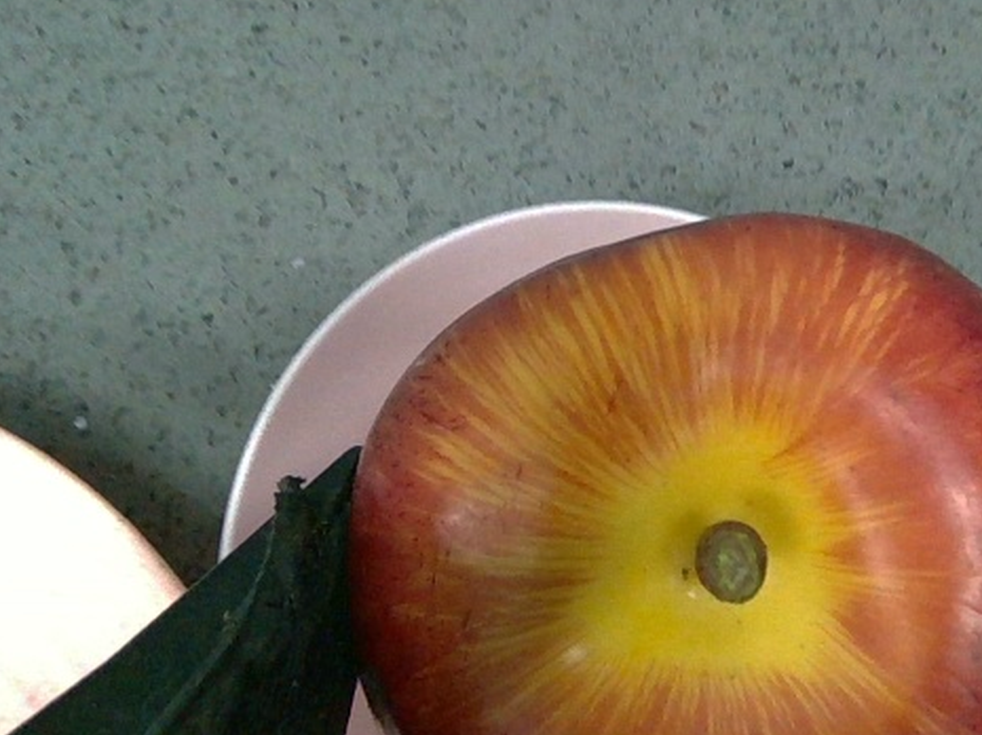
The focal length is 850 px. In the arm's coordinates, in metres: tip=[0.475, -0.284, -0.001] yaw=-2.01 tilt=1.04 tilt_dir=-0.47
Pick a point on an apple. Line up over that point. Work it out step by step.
Apple: pixel (721, 535)
Spot straight below the gripper: (704, 480)
Gap right in the picture ≈ -0.003 m
Gap up in the picture ≈ -0.015 m
Picture right, in the arm's axes = (cos(yaw), sin(yaw)) = (cos(-2.01), sin(-2.01)) = (-0.425, -0.905)
Picture up, in the arm's axes = (-sin(yaw), cos(yaw)) = (0.905, -0.425)
Move = gap right × picture right + gap up × picture up = -0.003 × (-0.425, -0.905) + (-0.015) × (0.905, -0.425) = (-0.012, 0.009) m
Goal = tip + move = (0.475, -0.284) + (-0.012, 0.009) = (0.463, -0.275) m
Distance to move = √((-0.012)² + 0.009²) = 0.015 m
Lined up to begin with (within 0.02 m)? 0.015 < 0.02, so yes
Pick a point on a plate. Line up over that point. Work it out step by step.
Plate: pixel (328, 398)
Spot straight below the gripper: (704, 480)
Gap right in the picture ≈ -0.056 m
Gap up in the picture ≈ 0.023 m
Picture right, in the arm's axes = (cos(yaw), sin(yaw)) = (cos(-2.01), sin(-2.01)) = (-0.425, -0.905)
Picture up, in the arm's axes = (-sin(yaw), cos(yaw)) = (0.905, -0.425)
Move = gap right × picture right + gap up × picture up = -0.056 × (-0.425, -0.905) + 0.023 × (0.905, -0.425) = (0.045, 0.041) m
Goal = tip + move = (0.475, -0.284) + (0.045, 0.041) = (0.520, -0.243) m
Distance to move = √(0.045² + 0.041²) = 0.061 m
Lined up to begin with (within 0.02 m)? 0.061 ≥ 0.02, so no
